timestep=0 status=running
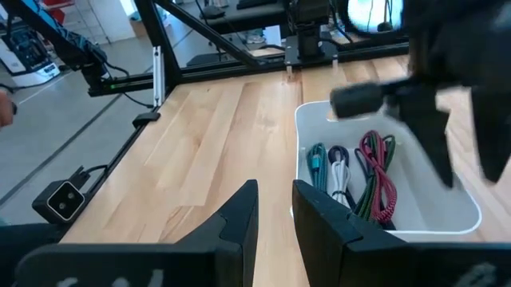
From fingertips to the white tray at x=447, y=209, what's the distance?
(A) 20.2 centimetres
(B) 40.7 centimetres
A
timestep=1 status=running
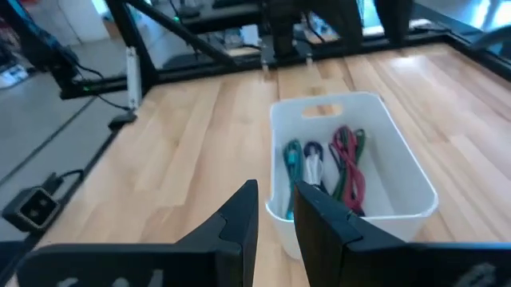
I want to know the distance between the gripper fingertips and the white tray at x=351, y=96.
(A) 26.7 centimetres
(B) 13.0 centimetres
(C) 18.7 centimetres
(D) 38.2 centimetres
A
